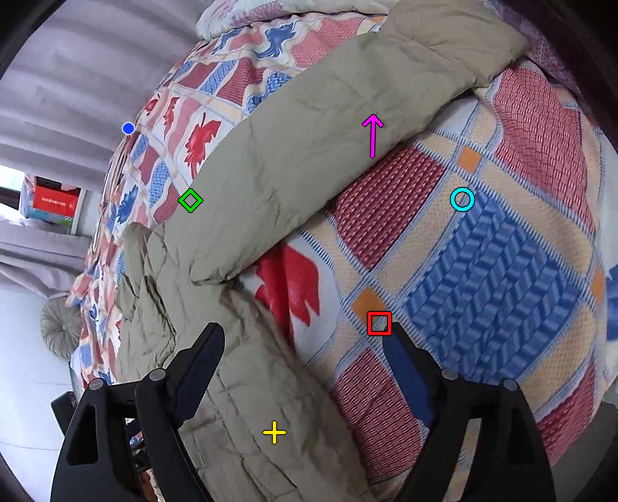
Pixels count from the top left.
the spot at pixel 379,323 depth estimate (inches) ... 5.6
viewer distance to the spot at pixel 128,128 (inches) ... 26.9
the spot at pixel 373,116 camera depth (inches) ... 5.7
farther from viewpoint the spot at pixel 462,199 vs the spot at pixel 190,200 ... spot at pixel 190,200
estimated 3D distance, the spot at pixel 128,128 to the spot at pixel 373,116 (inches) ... 42.2
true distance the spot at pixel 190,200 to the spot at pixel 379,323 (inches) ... 10.3
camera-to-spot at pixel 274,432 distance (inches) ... 6.2
